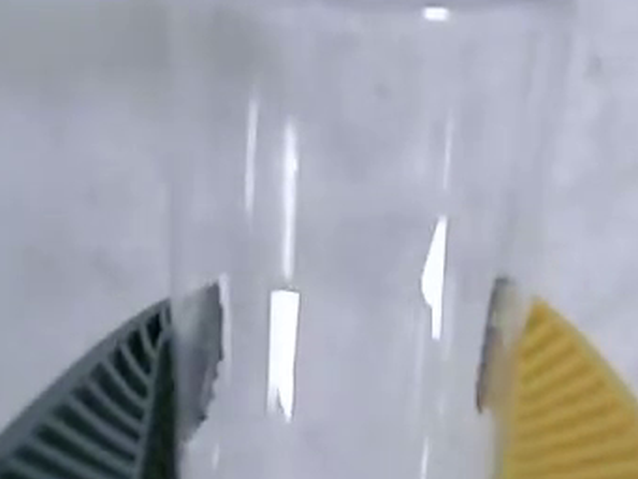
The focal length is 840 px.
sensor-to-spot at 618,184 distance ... 169 mm
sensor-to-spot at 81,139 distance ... 160 mm
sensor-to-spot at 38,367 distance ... 189 mm
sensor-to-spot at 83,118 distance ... 157 mm
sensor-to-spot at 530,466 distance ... 98 mm
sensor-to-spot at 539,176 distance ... 164 mm
